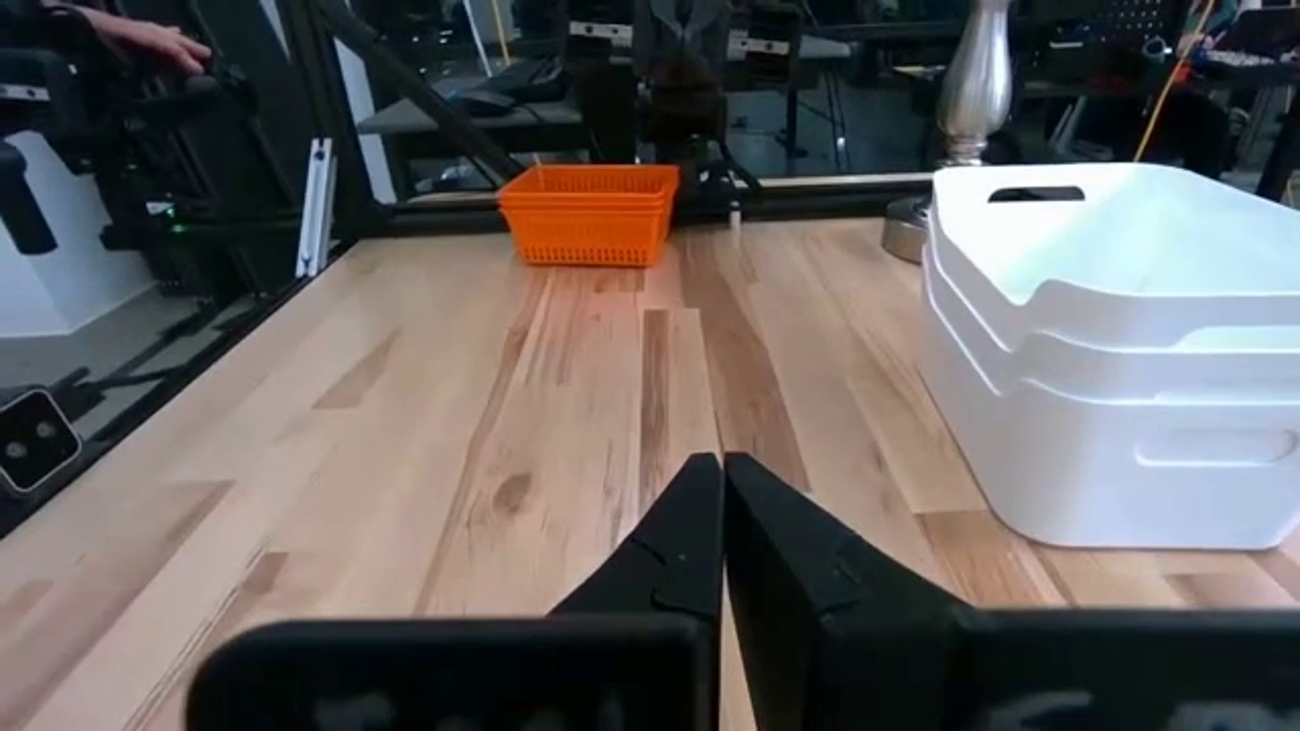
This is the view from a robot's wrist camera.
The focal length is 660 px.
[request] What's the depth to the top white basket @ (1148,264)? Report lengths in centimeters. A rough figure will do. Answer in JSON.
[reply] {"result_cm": 37}
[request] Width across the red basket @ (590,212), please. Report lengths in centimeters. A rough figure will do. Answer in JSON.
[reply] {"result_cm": 15}
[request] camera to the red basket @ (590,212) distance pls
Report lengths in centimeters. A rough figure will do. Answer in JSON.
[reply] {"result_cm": 59}
